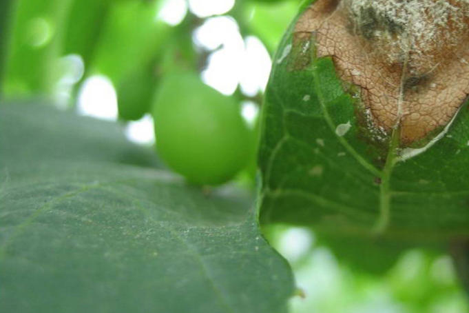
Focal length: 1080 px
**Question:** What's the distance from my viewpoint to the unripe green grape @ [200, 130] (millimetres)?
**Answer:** The camera is 121 millimetres from the unripe green grape @ [200, 130].

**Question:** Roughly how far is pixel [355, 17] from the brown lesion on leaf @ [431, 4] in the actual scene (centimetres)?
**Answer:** Roughly 0.7 centimetres.

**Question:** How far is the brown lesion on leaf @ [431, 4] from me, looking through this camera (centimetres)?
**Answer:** The brown lesion on leaf @ [431, 4] sits about 10.2 centimetres away.

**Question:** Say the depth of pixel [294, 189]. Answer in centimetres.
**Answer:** Roughly 11.5 centimetres from the viewpoint.

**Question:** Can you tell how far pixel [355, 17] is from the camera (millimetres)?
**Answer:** It's 104 millimetres away.

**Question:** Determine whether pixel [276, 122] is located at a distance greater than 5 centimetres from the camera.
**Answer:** yes

